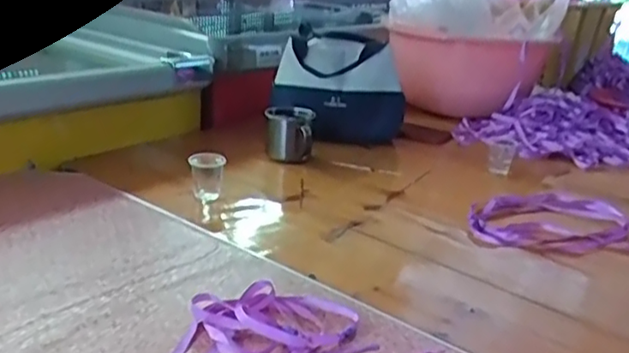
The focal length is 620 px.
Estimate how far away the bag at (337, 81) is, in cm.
124.5
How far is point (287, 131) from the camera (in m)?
1.044
